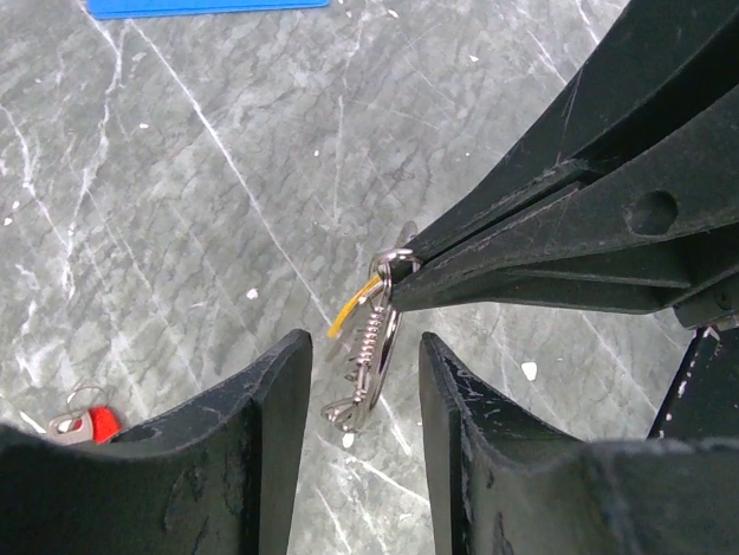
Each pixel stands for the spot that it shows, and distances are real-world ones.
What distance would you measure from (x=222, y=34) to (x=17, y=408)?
0.845 ft

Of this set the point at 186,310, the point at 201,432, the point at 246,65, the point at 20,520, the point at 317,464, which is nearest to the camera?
the point at 20,520

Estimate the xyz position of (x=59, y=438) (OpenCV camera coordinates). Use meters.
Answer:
(-0.152, 0.079, 0.252)

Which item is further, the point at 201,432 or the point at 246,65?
the point at 246,65

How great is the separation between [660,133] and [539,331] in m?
0.205

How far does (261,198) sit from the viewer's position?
0.306m

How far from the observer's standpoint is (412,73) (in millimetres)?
346

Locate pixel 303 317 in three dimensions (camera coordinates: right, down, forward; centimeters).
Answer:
(-3.6, 2.2, 28.3)

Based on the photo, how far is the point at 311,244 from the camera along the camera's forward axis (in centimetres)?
29.9

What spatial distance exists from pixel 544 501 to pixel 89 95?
1.196 ft

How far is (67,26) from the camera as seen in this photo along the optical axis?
34.0 centimetres

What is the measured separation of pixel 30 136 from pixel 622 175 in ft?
1.109

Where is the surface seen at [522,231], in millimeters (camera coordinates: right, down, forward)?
(34, -10, 114)

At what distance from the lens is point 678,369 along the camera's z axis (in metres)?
0.287

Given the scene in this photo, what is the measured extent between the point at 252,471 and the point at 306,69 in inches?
12.17

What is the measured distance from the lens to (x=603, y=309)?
0.474 ft

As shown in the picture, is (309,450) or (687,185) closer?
(687,185)

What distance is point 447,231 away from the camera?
13.2cm

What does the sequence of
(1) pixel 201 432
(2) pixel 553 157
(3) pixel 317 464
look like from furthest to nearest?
1. (3) pixel 317 464
2. (2) pixel 553 157
3. (1) pixel 201 432

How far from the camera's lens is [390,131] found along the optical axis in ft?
1.076

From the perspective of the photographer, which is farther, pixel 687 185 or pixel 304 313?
pixel 304 313

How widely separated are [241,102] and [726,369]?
1.100 feet

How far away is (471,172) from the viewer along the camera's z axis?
0.322m
